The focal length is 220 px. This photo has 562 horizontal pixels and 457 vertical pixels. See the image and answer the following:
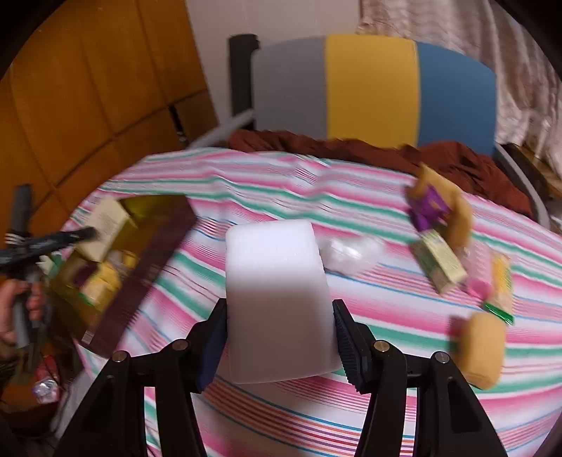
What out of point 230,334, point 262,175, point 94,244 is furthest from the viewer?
point 262,175

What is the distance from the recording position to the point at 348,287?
21.7cm

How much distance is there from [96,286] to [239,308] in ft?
0.996

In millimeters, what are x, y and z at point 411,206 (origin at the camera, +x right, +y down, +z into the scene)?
(196, -59, 275)

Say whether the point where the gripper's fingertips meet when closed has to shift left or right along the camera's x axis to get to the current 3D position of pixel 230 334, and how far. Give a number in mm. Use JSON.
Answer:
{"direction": "left", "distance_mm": 26}

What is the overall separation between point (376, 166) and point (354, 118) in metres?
0.510

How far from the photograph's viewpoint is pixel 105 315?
0.182 metres

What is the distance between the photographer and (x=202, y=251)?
28.5 cm

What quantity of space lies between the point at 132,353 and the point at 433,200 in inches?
16.73

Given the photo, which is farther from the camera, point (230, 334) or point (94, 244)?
point (94, 244)

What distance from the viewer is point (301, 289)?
11.1 cm

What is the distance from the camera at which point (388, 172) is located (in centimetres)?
34.9

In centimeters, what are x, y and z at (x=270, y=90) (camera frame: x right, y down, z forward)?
(-4.1, -70.2, 79.5)

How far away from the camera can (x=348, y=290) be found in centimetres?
21.5

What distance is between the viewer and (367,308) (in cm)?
19.8

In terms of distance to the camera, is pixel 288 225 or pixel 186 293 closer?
pixel 288 225

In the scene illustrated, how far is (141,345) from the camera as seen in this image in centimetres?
19.7

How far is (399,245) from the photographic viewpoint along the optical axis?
24.2cm

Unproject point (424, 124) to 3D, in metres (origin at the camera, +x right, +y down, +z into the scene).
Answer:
(0.550, -0.462, 0.588)

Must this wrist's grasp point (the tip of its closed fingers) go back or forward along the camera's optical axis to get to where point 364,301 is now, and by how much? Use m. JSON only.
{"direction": "forward", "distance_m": 0.074}

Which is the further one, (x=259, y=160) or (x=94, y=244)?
(x=259, y=160)

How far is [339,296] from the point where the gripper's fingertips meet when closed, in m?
0.103

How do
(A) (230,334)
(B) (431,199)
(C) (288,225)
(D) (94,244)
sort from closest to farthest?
(A) (230,334)
(C) (288,225)
(B) (431,199)
(D) (94,244)

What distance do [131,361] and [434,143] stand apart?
64.5cm

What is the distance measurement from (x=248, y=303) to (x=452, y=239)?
241 millimetres

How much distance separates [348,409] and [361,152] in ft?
1.349

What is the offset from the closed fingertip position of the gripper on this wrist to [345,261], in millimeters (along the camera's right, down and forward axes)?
(64, -21, 78)
